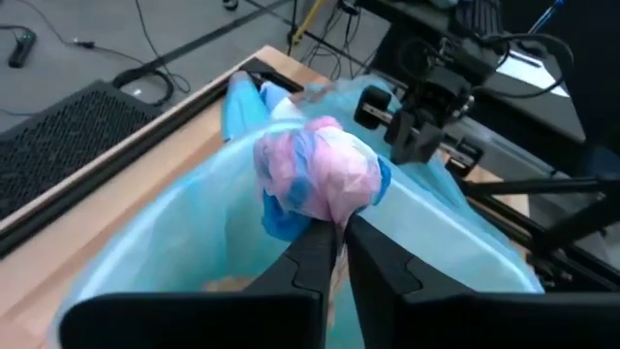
Measure the gap from the fingertips to the pink-and-blue wad at pixel (320, 179). -> 21 millimeters
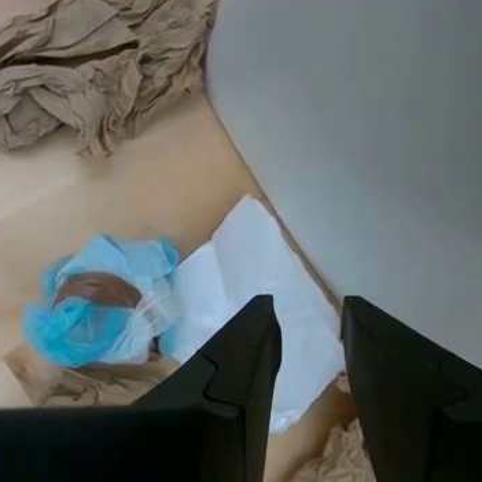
Measure the gap from the fingertips to the blue wad at pixel (96, 322). -> 72 millimeters
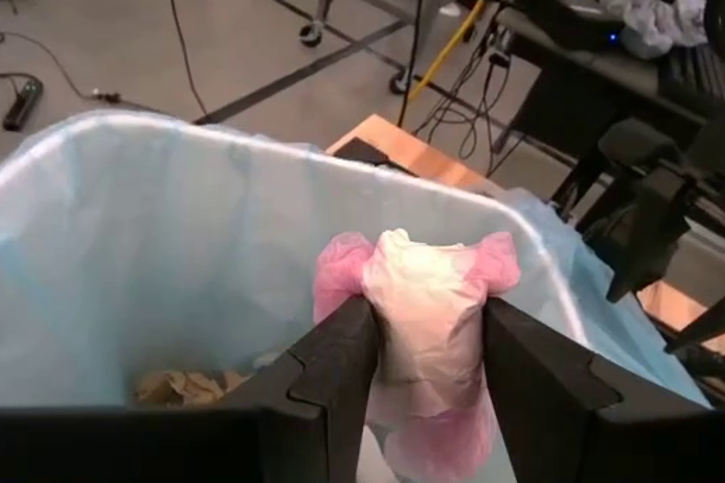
Measure the gap from the fingertips to the light-blue bag at pixel (148, 265). -> 196 millimeters
